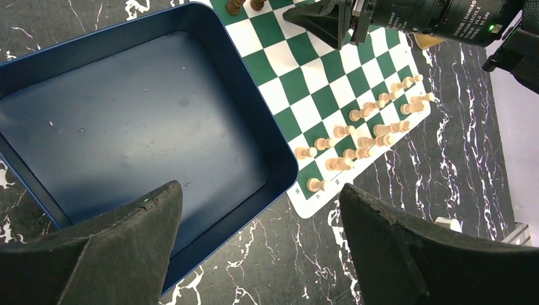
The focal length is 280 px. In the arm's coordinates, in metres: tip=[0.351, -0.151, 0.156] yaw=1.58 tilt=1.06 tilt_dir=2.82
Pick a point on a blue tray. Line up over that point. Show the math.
Blue tray: pixel (135, 112)
Spot straight below the gripper: (189, 184)
Offset right in the picture ≈ -0.052 m
Offset up in the picture ≈ 0.064 m
Picture right, in the arm's axes = (cos(yaw), sin(yaw)) = (cos(1.58), sin(1.58)) = (-0.009, 1.000)
Picture up, in the arm's axes = (-sin(yaw), cos(yaw)) = (-1.000, -0.009)
Move = offset right × picture right + offset up × picture up = -0.052 × (-0.009, 1.000) + 0.064 × (-1.000, -0.009) = (-0.064, -0.053) m
New position = tip + move = (0.351, -0.151) + (-0.064, -0.053) = (0.287, -0.204) m
Distance to move = √((-0.064)² + (-0.053)²) = 0.083 m
Lined up already (within 0.02 m)? 0.083 ≥ 0.02, so no
